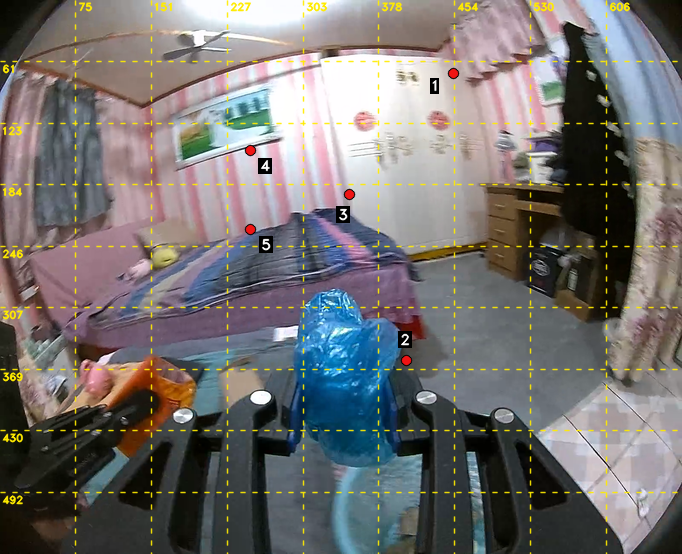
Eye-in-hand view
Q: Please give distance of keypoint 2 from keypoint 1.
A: 2.81 m
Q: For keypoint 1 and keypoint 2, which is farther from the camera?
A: Keypoint 1
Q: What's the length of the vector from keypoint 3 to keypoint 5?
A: 1.25 m
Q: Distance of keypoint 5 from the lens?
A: 2.81 m
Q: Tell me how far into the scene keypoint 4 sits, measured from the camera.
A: 2.53 m
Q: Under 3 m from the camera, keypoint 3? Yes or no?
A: Yes
